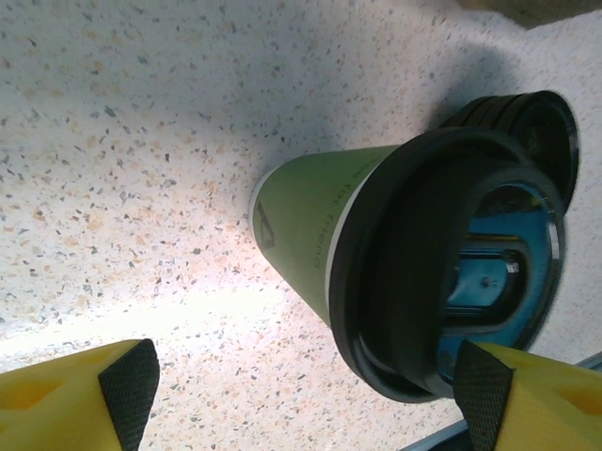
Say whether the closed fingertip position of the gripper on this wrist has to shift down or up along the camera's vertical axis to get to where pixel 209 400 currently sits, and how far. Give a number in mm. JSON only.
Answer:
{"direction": "down", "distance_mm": 65}

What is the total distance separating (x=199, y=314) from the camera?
7.57 inches

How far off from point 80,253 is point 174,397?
0.092 m

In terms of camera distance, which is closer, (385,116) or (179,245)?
(179,245)

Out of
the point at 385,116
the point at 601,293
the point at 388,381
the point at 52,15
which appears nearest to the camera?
the point at 388,381

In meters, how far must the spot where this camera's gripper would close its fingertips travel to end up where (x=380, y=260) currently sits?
0.032

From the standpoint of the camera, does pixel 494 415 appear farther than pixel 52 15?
No

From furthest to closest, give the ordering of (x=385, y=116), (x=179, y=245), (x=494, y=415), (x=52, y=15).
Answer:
(x=385, y=116) → (x=179, y=245) → (x=52, y=15) → (x=494, y=415)

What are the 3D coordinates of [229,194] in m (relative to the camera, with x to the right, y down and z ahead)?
(-0.036, -0.016, 0.187)

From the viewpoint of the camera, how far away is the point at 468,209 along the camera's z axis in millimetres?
90

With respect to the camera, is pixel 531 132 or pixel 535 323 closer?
pixel 535 323

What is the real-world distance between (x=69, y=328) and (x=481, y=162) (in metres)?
0.179

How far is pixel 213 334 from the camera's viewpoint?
199 mm

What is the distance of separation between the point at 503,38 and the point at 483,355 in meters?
0.262

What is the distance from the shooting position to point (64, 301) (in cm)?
16.1

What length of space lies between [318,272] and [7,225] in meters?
0.129

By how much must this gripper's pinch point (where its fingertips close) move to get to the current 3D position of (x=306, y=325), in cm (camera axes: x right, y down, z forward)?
(0.2, 2.8, 13.4)

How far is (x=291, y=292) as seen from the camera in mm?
217

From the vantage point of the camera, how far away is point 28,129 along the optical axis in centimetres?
14.3

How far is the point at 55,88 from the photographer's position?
0.144m

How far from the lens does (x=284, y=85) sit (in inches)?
7.43

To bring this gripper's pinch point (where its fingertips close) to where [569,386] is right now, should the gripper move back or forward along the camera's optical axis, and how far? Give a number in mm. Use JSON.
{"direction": "back", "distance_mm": 25}

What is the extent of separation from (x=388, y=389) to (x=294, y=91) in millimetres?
149

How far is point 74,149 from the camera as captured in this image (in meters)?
0.151

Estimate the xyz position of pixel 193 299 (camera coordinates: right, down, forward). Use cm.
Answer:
(-5.6, 3.8, 18.9)

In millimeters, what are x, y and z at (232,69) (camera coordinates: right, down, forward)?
(-33, -74, 175)

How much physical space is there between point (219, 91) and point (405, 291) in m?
0.132
